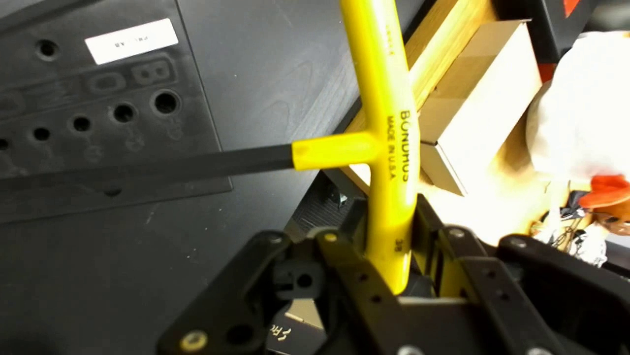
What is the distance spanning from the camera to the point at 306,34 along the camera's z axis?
0.290 m

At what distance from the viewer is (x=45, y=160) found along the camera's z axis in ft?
0.612

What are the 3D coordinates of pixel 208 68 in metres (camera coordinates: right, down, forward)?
(-0.076, -0.077, 0.255)

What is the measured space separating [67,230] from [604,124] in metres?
0.515

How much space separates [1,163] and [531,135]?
0.502 m

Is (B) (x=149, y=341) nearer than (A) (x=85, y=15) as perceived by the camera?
No

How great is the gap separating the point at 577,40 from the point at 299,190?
0.380m

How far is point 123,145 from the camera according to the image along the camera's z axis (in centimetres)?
20.3

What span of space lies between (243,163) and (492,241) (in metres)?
0.538

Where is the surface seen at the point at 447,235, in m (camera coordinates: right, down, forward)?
(0.046, 0.021, 0.129)

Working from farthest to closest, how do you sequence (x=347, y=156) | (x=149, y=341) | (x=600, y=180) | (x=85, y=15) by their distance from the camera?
1. (x=600, y=180)
2. (x=149, y=341)
3. (x=85, y=15)
4. (x=347, y=156)

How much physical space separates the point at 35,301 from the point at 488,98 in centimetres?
41.3

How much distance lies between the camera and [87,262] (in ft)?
0.804

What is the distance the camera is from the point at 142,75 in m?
0.199

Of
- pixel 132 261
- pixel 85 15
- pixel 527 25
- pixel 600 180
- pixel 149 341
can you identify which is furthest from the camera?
pixel 600 180

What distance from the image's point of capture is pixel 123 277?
10.28 inches

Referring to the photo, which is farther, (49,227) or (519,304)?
(49,227)

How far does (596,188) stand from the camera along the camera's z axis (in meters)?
0.432

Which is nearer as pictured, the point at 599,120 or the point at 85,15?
the point at 85,15

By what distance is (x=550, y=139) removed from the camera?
0.434 m

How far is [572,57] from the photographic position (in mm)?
412

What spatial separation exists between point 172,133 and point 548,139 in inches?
16.66

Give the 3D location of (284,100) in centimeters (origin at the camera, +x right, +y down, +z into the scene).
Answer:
(-2.7, -6.3, 29.5)
